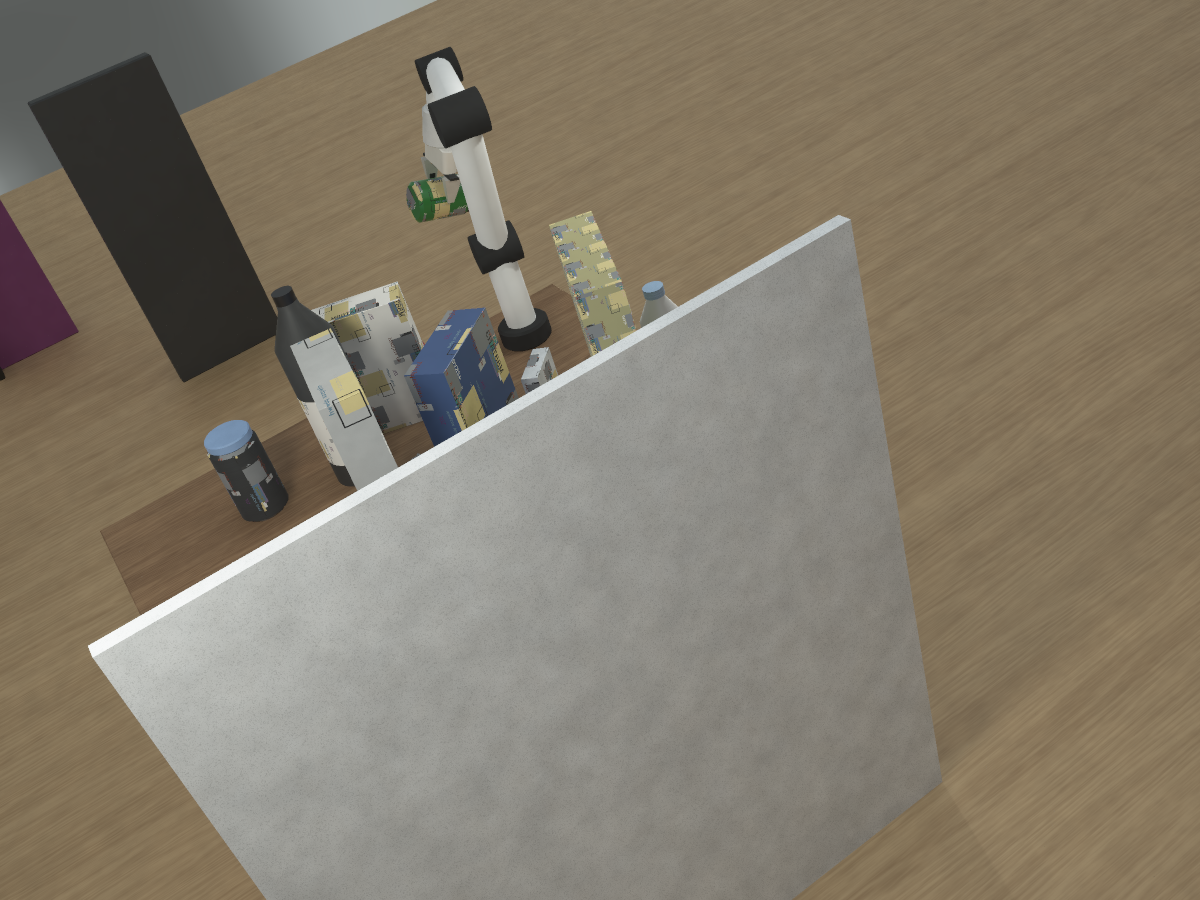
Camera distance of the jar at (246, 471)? 1.77 meters
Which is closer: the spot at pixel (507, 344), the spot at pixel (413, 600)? the spot at pixel (413, 600)
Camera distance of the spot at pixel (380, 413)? 1.91 meters
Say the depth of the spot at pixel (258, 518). 1.82 meters
